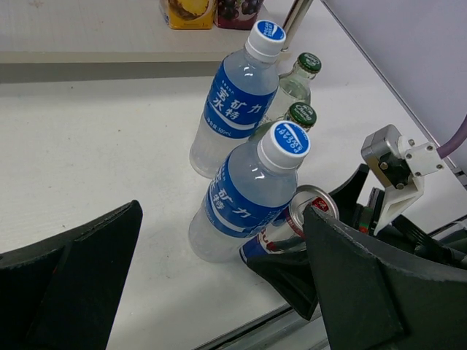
**Question:** In the photo, does the green cap at 309,61 appear to the left of the hand? Reply YES or NO.
**Answer:** NO

**Question:** In the photo, does the green-capped bottle at 294,90 appear to the left of the hand? Reply YES or NO.
**Answer:** NO

**Question:** In the photo, does the Pocari Sweat bottle at 245,83 appear to the left of the hand? Reply YES or NO.
**Answer:** NO

**Question:** Depth to the green-capped bottle at 294,90, please.
**Answer:** 32.2 cm

**Question:** How much approach distance remains between the fingertips and the green cap at 309,61?
**Answer:** 20.6 cm

**Question:** With 30 cm more along my pointing direction, would I still be short of the Pocari Sweat bottle at 245,83? Reply YES or NO.
**Answer:** NO

